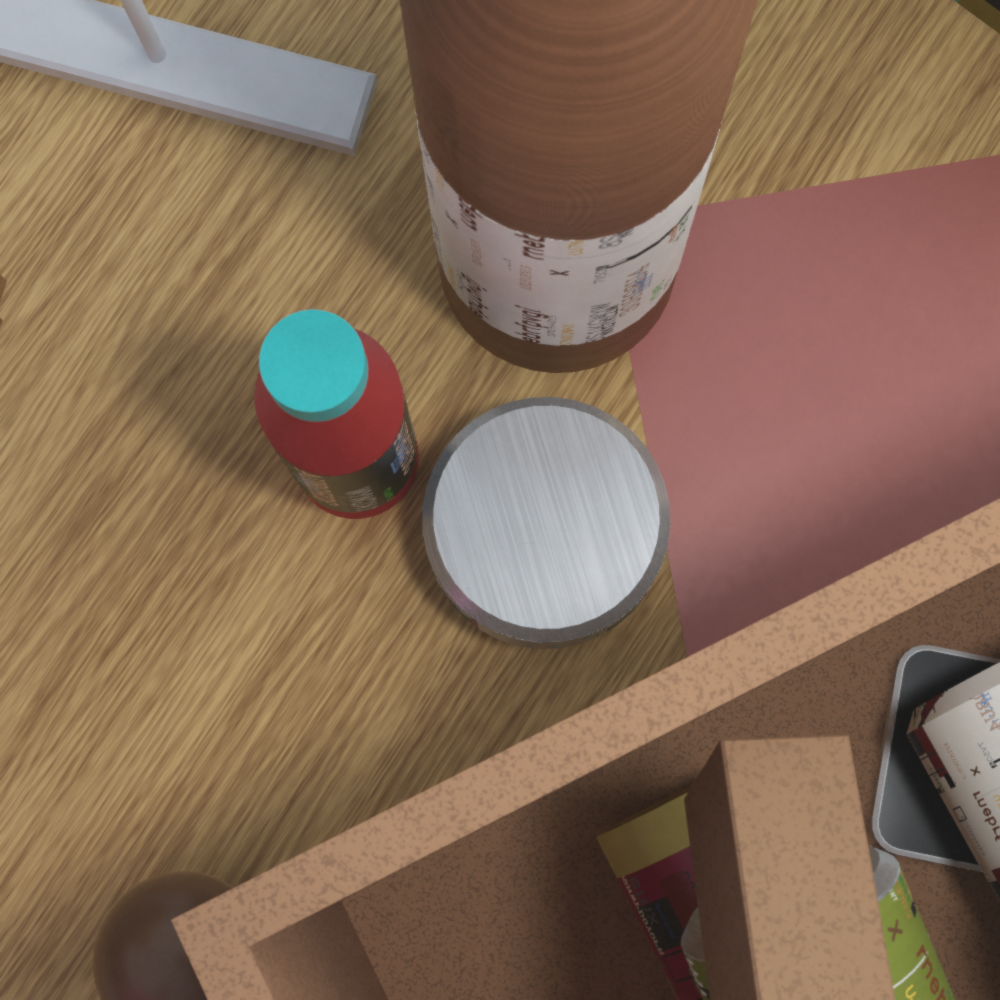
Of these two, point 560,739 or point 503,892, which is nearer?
point 560,739

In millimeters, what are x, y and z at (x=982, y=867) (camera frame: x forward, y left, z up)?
(578, -155, -118)

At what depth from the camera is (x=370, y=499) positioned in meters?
0.618

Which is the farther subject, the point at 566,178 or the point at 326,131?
the point at 326,131

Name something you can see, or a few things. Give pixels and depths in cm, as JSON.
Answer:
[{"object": "bottle", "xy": [336, 414], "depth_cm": 52.1}]

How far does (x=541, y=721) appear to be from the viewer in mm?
637

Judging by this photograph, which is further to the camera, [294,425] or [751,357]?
[751,357]

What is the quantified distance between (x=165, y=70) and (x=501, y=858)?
312mm

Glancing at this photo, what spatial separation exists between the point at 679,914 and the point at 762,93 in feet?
1.001

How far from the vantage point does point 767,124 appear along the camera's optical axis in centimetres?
67.4

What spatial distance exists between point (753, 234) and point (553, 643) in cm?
17.2

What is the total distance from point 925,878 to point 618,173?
295 millimetres

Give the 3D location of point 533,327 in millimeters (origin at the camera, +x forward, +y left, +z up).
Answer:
(599, -11, 57)

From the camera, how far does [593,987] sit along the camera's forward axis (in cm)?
61.8

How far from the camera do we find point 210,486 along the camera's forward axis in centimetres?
65.2

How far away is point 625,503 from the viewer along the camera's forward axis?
2.014 ft

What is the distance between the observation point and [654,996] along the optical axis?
2.025 ft

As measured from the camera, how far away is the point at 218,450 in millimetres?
655
